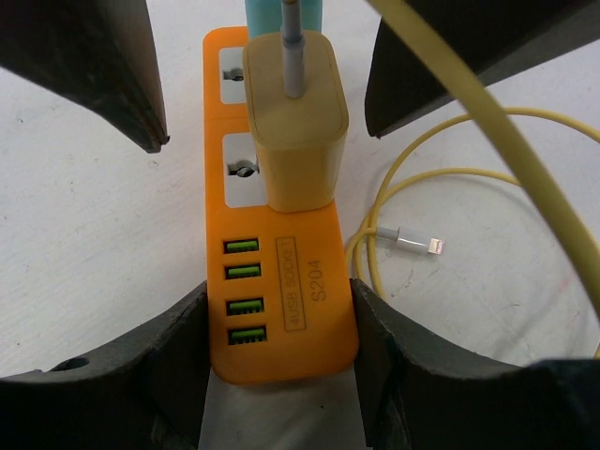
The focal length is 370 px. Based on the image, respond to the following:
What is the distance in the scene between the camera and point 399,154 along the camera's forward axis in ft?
0.603

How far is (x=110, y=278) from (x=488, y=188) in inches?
7.03

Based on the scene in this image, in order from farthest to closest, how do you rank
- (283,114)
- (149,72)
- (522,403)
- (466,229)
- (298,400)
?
1. (466,229)
2. (298,400)
3. (283,114)
4. (149,72)
5. (522,403)

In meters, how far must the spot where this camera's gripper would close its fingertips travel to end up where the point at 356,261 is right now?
0.034

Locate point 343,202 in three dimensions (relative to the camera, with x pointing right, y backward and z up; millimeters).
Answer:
(18, -172, 12)

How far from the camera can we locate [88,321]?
0.478ft

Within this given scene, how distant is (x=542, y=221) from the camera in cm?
17.1

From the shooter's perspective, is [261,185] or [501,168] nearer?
[261,185]

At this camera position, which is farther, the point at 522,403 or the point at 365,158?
the point at 365,158

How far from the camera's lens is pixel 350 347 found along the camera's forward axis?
0.388 feet

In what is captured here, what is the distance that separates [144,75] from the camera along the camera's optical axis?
0.067 m

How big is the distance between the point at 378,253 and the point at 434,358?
0.291 ft

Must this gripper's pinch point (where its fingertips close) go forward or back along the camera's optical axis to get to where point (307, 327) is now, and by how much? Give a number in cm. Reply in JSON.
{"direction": "back", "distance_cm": 2.9}

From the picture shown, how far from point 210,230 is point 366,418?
0.083m

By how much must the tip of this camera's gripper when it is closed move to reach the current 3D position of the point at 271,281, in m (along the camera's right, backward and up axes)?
(-0.004, 0.025, 0.006)

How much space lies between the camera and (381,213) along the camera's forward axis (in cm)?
17.0

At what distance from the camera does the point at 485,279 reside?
0.521ft

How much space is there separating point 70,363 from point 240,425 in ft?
0.251

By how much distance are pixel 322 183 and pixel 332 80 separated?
3.0cm

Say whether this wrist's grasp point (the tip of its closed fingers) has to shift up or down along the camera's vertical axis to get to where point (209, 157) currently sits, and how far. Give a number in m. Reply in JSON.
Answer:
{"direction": "up", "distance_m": 0.052}

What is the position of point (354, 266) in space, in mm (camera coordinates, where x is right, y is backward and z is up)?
(21, -159, -17)

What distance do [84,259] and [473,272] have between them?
16.9 centimetres

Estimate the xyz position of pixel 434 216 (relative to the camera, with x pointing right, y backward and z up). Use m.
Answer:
(0.060, -0.170, 0.006)

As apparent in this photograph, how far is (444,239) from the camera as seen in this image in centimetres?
16.6

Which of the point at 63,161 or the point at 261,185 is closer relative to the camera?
the point at 261,185

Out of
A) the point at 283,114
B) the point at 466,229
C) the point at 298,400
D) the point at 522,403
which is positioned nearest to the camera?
the point at 522,403

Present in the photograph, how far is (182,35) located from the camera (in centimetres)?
21.3
